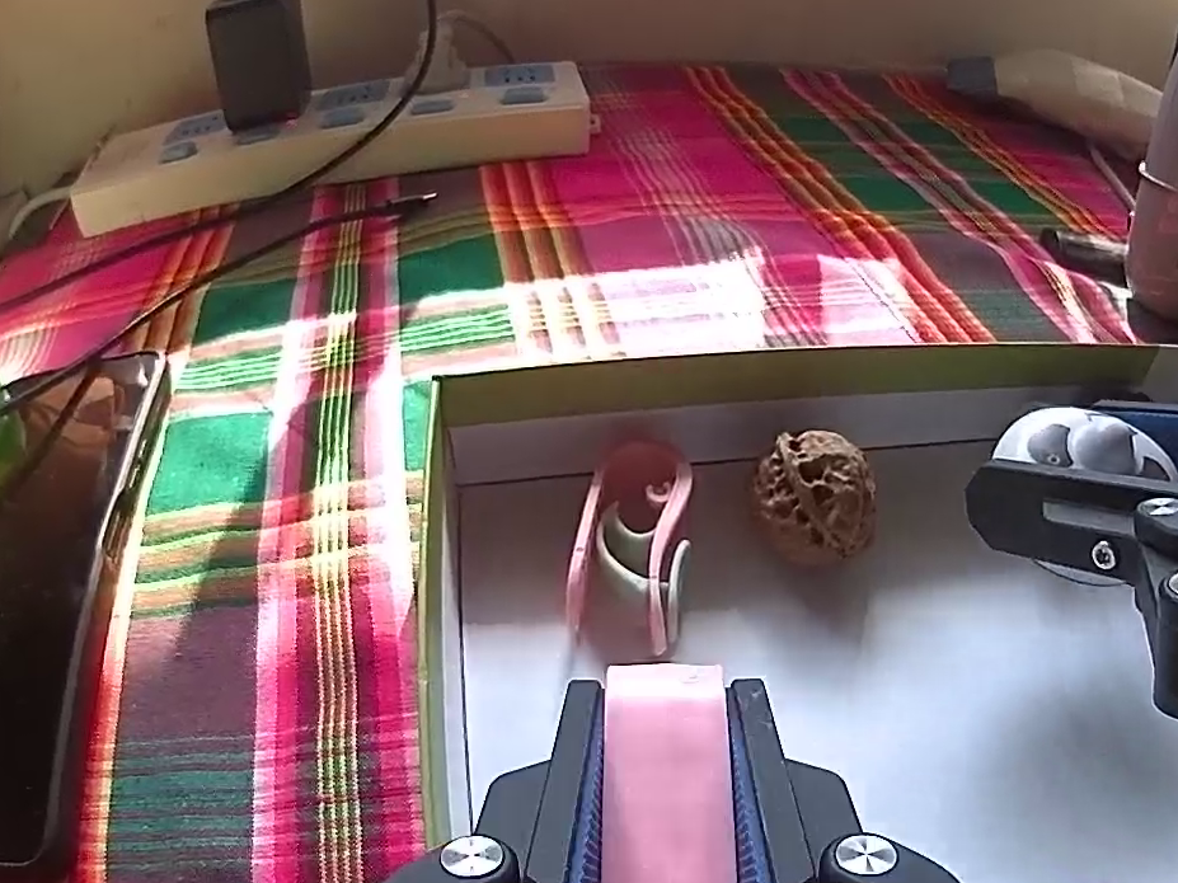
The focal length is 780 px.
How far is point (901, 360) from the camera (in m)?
0.18
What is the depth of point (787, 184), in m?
0.32
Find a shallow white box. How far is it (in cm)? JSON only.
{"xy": [977, 694], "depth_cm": 15.7}
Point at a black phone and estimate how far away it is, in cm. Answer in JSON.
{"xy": [60, 539], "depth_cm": 15.8}
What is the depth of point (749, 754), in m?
0.10
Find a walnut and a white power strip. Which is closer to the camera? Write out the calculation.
Walnut: pixel (815, 487), depth ≈ 16.3 cm
White power strip: pixel (533, 108), depth ≈ 30.7 cm
Comparison: 16.3 < 30.7
Closer: walnut
